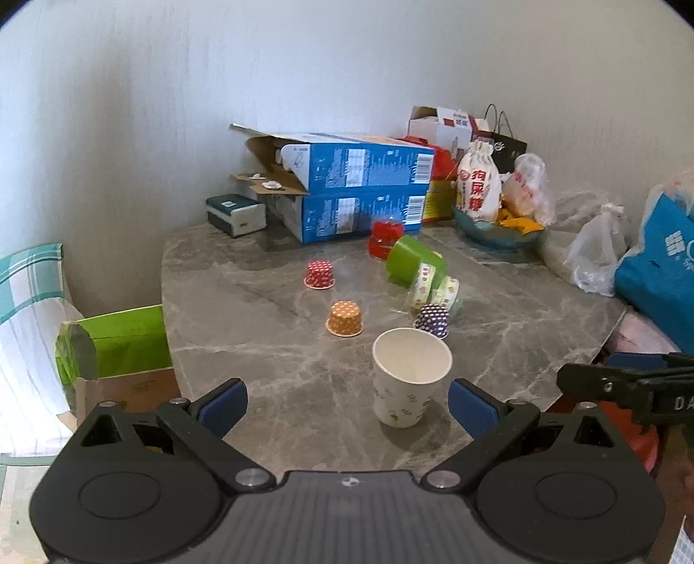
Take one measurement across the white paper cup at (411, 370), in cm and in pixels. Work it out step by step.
Real span ≈ 9.4 cm
Edges: (411, 328), (413, 425)
Span in pixels = √((413 − 411)² + (425 − 328)²) = 97 px
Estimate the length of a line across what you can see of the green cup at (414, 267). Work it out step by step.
Real span ≈ 7.4 cm
Edges: (403, 285), (428, 247)
Span in pixels = √((428 − 403)² + (285 − 247)²) = 45 px
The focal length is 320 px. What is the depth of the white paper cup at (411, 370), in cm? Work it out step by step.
Distance from the camera = focal length × real span / span in pixels = 320 × 9.4 / 97 = 31.0 cm
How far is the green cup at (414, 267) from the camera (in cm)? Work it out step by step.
Distance from the camera = focal length × real span / span in pixels = 320 × 7.4 / 45 = 52.6 cm
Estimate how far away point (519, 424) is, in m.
0.078
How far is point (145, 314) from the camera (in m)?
0.481
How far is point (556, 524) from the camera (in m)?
0.038
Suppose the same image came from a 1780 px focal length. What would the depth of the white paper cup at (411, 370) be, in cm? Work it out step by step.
Distance from the camera = focal length × real span / span in pixels = 1780 × 9.4 / 97 = 172.5 cm
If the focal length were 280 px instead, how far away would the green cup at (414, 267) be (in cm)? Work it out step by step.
Distance from the camera = focal length × real span / span in pixels = 280 × 7.4 / 45 = 46.0 cm
